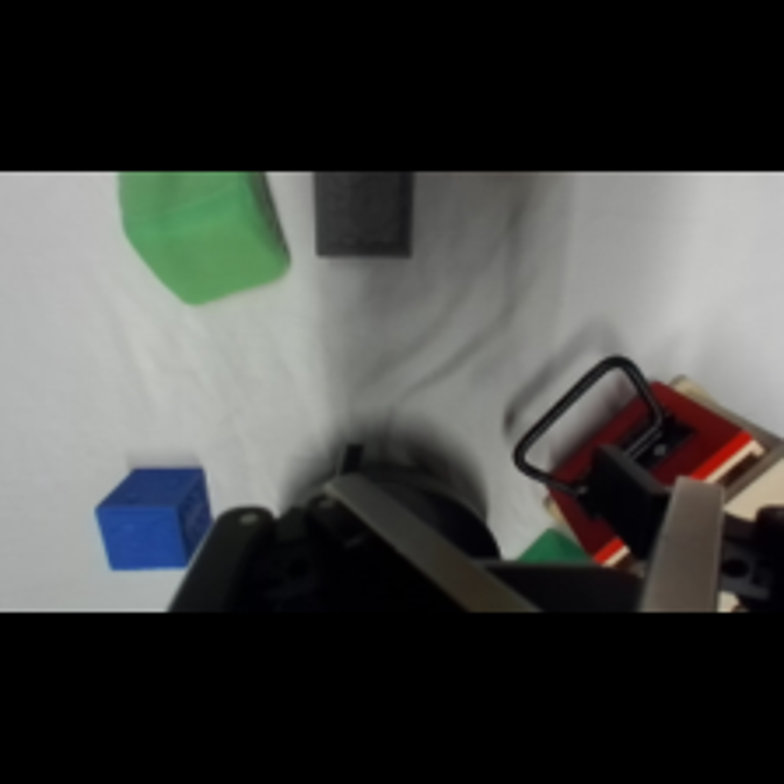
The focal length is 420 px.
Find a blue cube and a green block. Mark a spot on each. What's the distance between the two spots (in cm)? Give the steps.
Blue cube: pixel (155, 519), depth: about 30.1 cm
Green block: pixel (204, 229), depth: about 24.4 cm
Offset in the image plane: about 19.4 cm
Depth offset = 30.1 - 24.4 = 5.7 cm
Straight-line distance = sqrt(offset in the image plane^2 + depth offset^2) = sqrt(19.4^2 + 5.7^2) = 20.2 cm
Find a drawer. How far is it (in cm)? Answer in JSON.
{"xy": [673, 463], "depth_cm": 27.1}
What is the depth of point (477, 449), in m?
0.349
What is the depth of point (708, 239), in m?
0.296
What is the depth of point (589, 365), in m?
0.326
